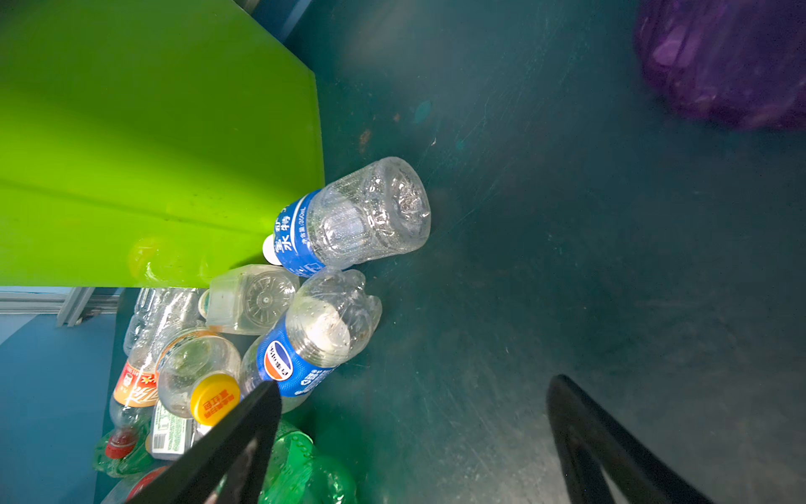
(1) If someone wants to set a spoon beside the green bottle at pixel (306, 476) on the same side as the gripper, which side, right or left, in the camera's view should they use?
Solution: Right
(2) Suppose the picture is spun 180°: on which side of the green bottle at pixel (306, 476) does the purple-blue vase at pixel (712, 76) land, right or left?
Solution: Left
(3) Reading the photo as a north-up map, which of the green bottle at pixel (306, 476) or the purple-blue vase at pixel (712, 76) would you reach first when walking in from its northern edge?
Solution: The purple-blue vase
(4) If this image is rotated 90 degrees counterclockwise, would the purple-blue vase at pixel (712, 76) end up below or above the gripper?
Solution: Above
